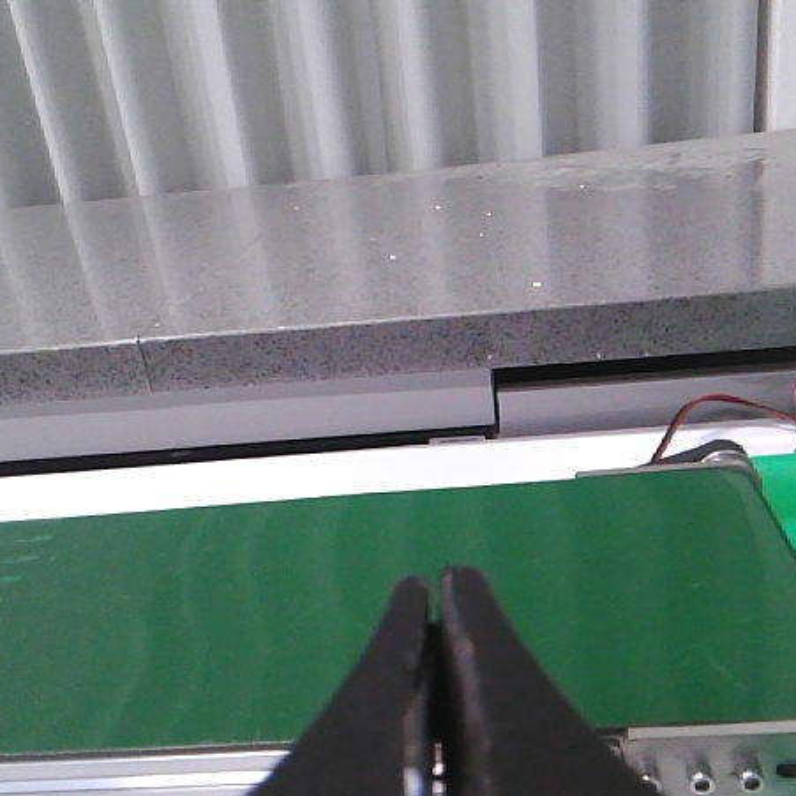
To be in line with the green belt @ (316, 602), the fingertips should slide 5 cm to the left.
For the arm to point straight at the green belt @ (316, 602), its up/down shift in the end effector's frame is 12 cm down.
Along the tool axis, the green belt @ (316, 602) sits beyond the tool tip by 19 cm.
